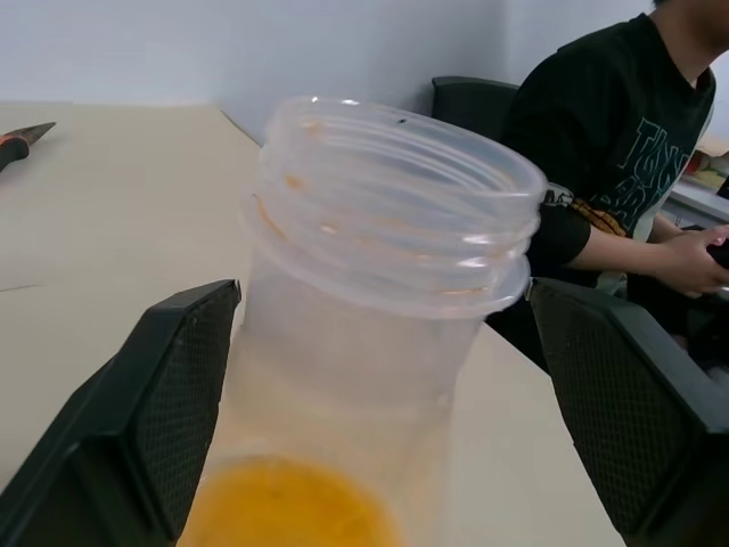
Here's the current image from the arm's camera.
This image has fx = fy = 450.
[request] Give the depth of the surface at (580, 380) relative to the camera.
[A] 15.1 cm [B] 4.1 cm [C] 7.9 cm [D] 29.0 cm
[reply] C
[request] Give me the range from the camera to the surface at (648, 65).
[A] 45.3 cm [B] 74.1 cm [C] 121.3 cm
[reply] B
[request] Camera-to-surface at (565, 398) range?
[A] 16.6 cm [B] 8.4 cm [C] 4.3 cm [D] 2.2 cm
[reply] B
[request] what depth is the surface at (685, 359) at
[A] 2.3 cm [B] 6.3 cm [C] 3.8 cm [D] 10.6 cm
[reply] B
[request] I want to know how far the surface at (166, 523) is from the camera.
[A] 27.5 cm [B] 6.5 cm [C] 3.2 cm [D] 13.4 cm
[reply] B
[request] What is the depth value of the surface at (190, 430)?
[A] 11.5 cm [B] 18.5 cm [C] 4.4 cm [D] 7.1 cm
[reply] D
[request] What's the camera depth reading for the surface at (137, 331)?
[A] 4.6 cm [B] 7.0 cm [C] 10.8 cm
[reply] B
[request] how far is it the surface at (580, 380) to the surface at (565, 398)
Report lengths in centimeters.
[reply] 0.7 cm.
